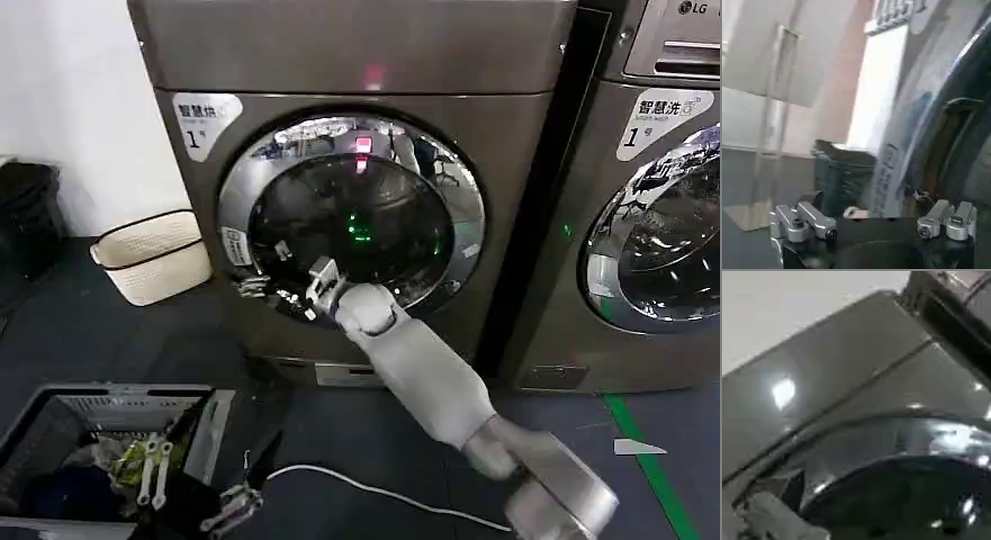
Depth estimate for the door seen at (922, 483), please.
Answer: 69.9 centimeters.
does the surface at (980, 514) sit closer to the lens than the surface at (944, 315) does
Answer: Yes.
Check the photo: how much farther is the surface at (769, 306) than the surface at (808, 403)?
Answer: 117.3 centimeters.
